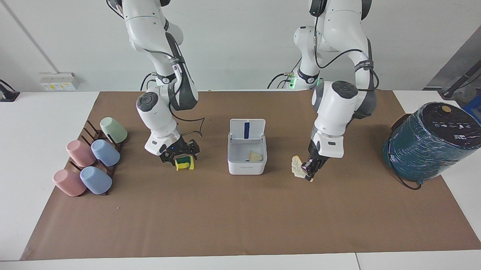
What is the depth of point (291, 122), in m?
1.13
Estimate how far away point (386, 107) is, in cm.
119.7
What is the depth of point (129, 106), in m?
1.17
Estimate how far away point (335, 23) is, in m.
0.71
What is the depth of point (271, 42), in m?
1.73
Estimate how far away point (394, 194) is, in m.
0.93
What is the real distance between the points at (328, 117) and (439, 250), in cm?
66.9
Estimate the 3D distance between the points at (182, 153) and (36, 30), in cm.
154.4
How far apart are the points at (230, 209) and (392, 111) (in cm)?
96.0
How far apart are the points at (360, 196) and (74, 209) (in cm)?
109.5
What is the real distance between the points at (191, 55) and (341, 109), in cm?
145.5
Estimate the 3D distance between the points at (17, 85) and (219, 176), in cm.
209.1
